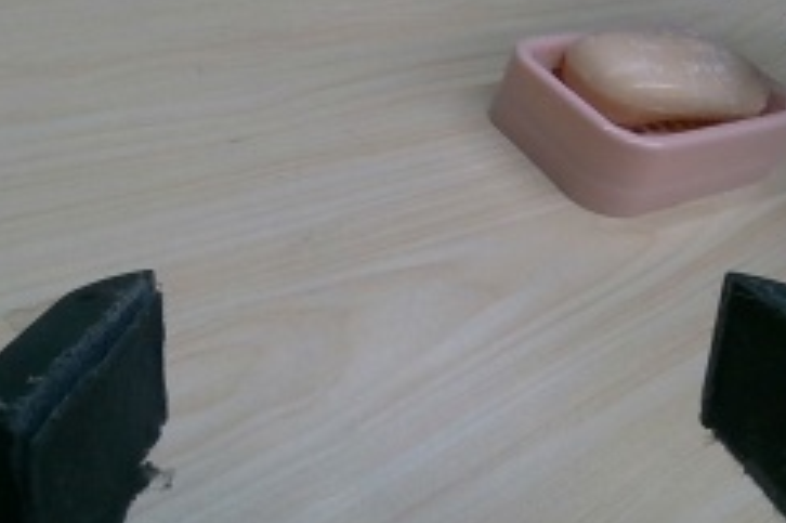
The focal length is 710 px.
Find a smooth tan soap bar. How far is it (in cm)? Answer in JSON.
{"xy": [664, 79], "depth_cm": 28.4}
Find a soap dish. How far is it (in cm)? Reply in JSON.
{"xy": [628, 173], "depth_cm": 27.1}
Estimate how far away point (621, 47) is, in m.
0.29
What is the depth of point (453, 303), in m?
0.23
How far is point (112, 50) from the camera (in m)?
0.30
